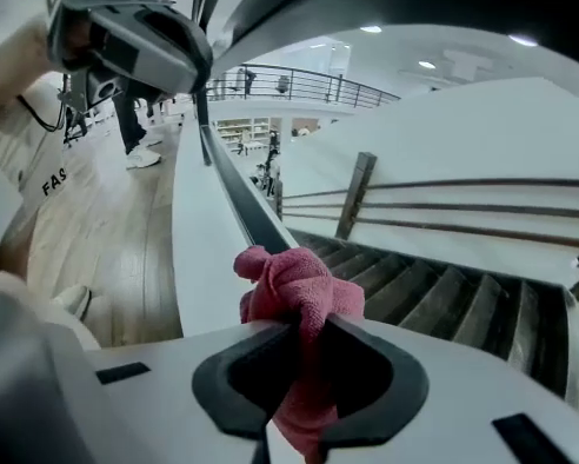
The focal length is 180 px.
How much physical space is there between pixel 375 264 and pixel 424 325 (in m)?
0.758

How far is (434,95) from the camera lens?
35.49 inches

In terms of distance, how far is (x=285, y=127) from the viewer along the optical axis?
5.022 metres

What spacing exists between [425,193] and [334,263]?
109.6 cm

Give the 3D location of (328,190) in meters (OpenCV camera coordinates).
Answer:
(0.549, -0.593, 2.440)

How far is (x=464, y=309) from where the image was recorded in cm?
75.6

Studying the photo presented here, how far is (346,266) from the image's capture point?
1610mm

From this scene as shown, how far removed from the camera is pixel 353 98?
5239 millimetres

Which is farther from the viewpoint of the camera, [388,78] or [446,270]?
[388,78]

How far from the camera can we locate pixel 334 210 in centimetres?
241.0

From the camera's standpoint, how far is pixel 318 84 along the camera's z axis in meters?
4.722

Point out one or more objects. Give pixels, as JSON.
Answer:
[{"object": "cloth", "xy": [294, 282]}]

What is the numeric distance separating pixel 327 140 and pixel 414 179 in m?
1.322

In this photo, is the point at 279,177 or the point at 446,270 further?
the point at 279,177

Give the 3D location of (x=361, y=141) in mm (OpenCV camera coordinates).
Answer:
(766, -985, 1708)

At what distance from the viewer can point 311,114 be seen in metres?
4.890

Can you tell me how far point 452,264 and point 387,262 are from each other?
1.860 feet

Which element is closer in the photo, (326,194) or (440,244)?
(440,244)
